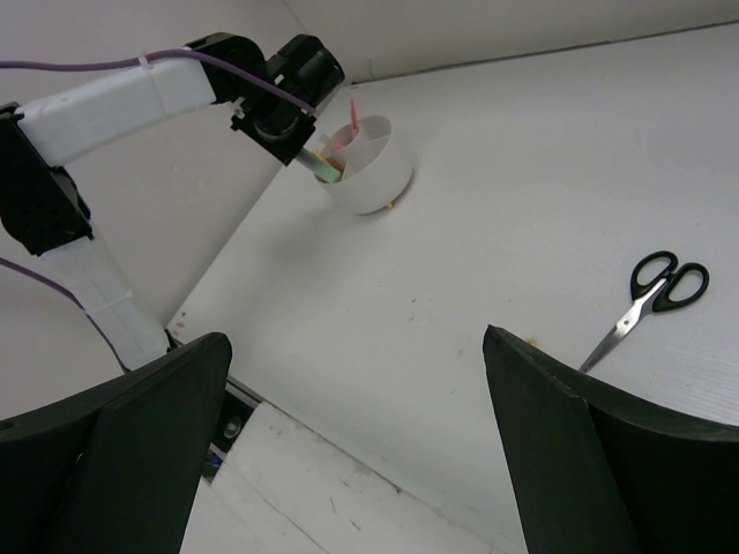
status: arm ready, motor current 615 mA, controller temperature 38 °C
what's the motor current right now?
the motor current is 615 mA.
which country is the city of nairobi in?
nairobi is in kenya.
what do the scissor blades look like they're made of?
they look like they're made of shiny metal.
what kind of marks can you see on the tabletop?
small specks and scuffs
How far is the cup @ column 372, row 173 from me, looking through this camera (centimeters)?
67.8 centimeters
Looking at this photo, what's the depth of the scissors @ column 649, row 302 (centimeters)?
43.7 centimeters
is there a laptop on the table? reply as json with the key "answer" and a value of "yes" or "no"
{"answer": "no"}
